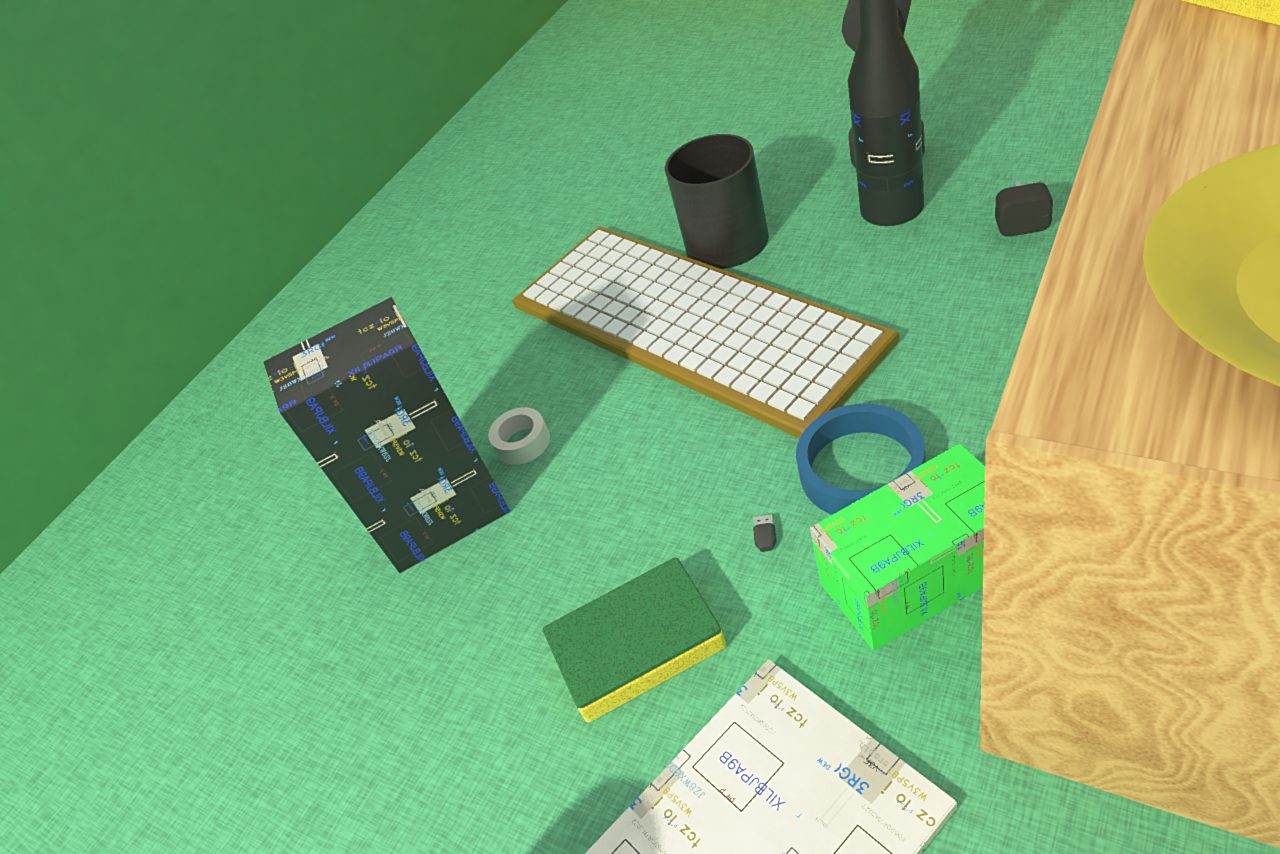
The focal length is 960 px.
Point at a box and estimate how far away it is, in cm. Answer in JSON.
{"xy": [906, 547], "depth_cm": 59.3}
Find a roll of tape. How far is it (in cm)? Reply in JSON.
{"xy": [848, 425], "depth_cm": 74.5}
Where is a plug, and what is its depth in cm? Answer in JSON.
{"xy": [764, 533], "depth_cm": 69.8}
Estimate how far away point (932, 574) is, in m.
0.597
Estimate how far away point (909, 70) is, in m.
0.811
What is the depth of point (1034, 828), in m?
0.531
